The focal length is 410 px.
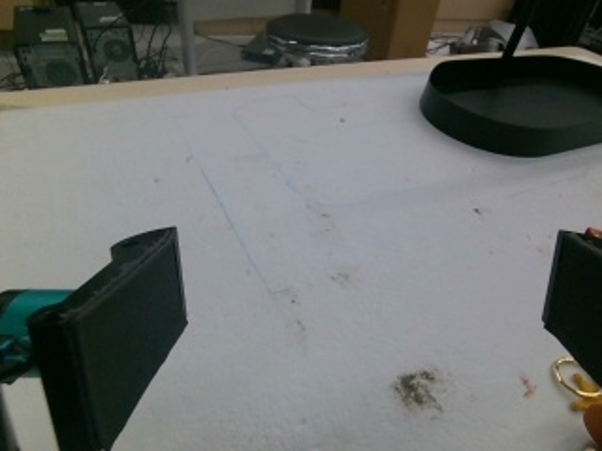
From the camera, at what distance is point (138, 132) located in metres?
0.337

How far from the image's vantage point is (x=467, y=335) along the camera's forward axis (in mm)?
211

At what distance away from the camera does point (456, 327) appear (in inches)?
8.43

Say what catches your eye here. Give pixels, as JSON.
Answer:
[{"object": "gold ring", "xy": [569, 374]}]

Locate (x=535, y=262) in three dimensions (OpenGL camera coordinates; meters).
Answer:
(0.153, -0.024, -0.258)

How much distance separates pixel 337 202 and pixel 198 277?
0.367 feet

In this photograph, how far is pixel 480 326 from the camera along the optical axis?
0.216m

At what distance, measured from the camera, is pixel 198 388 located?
7.12 inches

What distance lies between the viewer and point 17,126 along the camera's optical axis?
1.075 ft

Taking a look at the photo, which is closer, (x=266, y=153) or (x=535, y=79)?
(x=266, y=153)

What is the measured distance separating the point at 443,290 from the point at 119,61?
1589 mm

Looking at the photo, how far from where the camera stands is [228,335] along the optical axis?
202mm

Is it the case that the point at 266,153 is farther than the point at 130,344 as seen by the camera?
Yes

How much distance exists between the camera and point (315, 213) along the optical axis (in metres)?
0.277

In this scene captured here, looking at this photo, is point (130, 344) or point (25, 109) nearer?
point (130, 344)

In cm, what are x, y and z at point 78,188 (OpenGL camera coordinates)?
(-14.6, 2.4, -27.6)

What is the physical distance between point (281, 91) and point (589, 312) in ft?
1.263

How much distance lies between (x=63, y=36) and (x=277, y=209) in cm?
131.5
